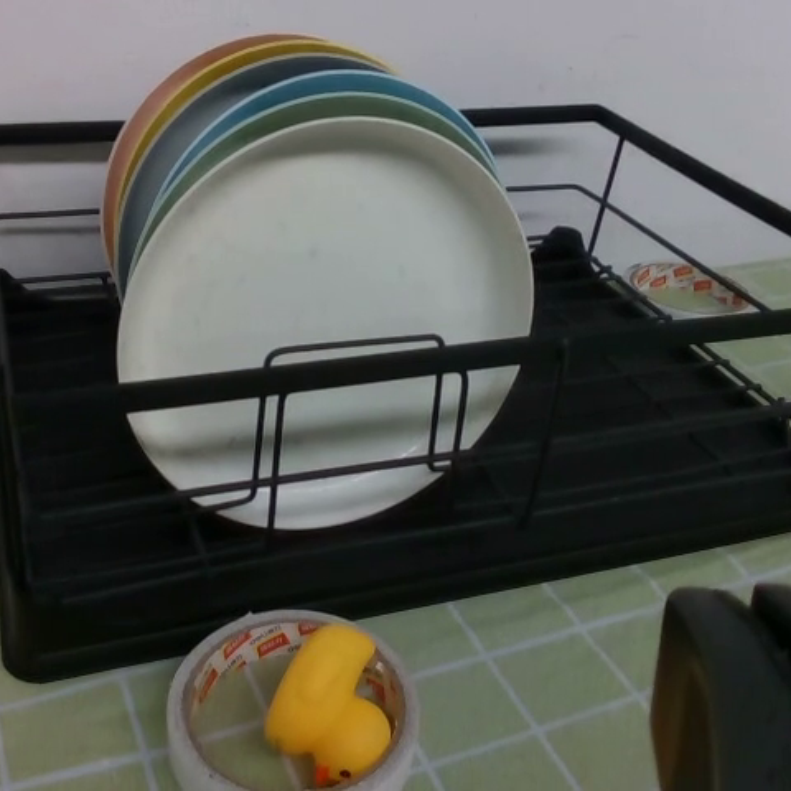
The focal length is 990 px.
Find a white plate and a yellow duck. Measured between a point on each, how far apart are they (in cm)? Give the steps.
White plate: at (343, 229), depth ≈ 45.6 cm
Yellow duck: at (317, 712), depth ≈ 37.1 cm
Gap across the image ≈ 19.6 cm
Depth gap = 45.6 - 37.1 = 8.5 cm
Total distance = √(gap across the image² + depth gap²) = √(19.6² + 8.5²) = 21.4 cm
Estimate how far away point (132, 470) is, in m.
0.515
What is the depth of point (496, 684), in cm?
43.3
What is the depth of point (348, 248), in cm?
46.1
